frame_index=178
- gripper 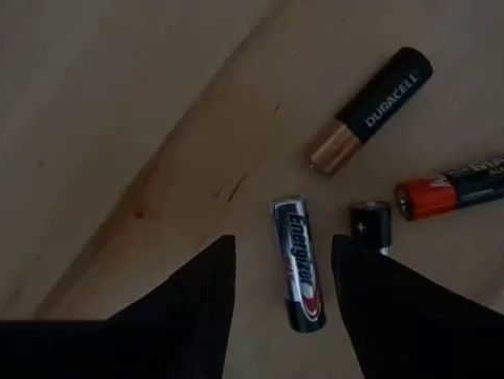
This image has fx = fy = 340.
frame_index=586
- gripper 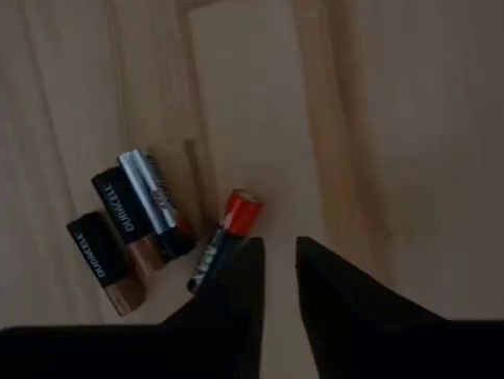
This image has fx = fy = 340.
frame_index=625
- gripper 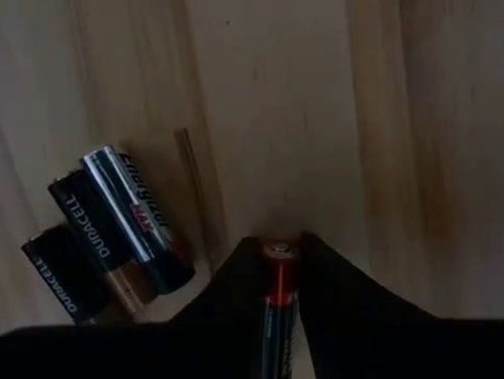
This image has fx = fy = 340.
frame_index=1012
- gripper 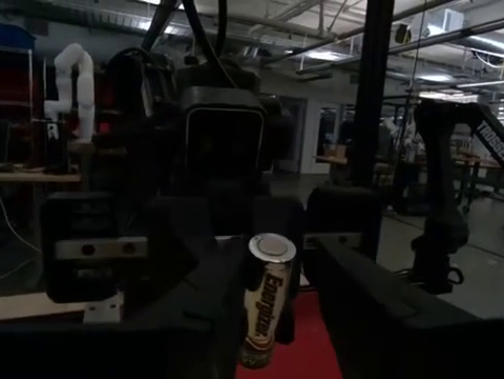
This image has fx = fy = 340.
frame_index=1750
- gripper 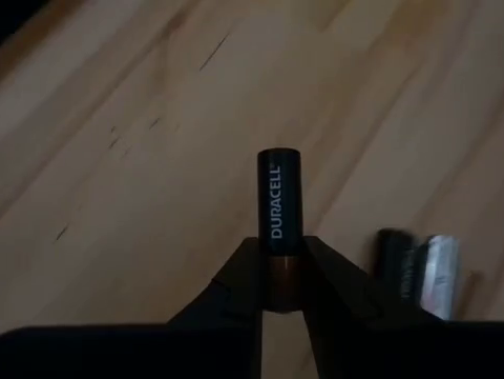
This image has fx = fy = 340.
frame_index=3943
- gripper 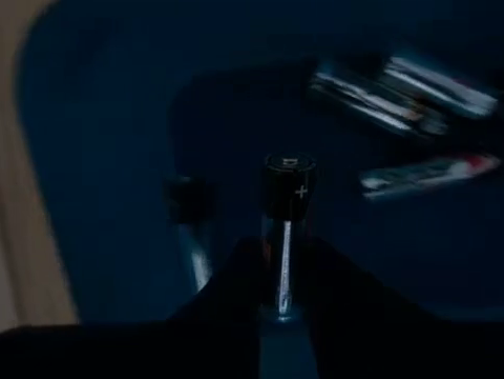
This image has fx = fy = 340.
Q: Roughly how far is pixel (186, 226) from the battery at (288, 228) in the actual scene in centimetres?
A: 5.9
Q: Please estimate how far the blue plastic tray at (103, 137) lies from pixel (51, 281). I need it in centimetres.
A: 6.4
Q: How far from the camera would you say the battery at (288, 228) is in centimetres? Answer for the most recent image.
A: 8.6
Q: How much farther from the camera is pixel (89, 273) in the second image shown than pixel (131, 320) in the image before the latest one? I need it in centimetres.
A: 3.4
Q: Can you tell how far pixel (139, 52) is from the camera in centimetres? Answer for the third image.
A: 8.6
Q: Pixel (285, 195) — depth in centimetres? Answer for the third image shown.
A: 9.3
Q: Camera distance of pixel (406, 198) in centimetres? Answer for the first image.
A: 11.1
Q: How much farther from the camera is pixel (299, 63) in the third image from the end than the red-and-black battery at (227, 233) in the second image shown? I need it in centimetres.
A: 532.4
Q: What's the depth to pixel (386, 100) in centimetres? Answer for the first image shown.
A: 10.5
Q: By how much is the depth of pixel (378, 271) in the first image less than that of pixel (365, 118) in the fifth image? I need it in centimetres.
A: 7.5
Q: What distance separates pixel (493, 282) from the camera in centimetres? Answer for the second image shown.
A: 13.5
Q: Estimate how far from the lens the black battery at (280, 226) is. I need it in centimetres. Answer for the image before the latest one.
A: 9.7
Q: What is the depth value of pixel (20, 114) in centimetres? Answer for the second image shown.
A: 15.2
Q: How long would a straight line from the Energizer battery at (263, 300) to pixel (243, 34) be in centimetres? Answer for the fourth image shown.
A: 575.8
